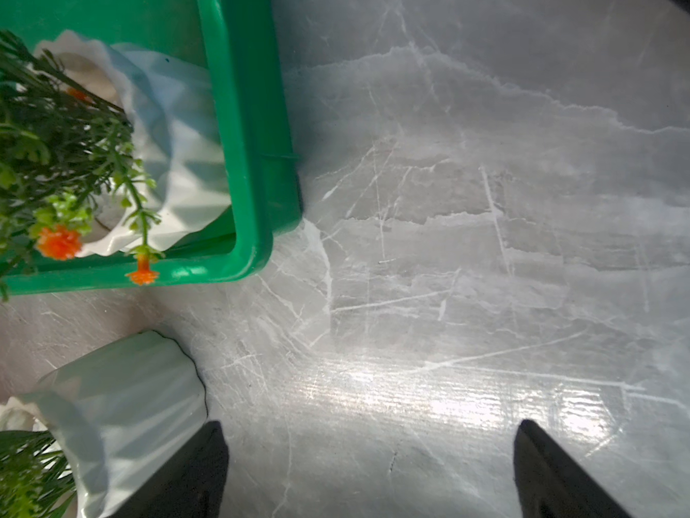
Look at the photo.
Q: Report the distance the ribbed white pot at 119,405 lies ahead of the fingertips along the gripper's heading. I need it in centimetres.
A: 7.8
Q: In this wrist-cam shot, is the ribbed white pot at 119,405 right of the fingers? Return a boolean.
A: False
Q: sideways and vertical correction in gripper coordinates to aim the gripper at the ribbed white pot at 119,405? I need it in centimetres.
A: 14.7 left, 8.3 down
